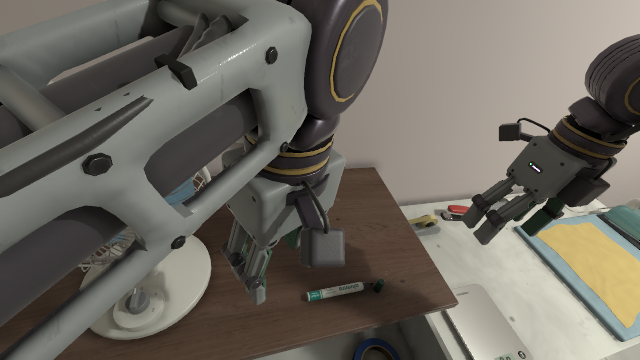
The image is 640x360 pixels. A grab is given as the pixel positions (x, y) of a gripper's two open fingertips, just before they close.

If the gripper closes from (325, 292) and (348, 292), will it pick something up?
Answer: No

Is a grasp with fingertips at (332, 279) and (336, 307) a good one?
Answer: Yes

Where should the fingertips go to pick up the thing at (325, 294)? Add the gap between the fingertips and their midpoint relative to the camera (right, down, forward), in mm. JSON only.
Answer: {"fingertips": [[341, 280], [346, 300]], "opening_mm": 42, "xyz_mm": [48, 224, 541]}

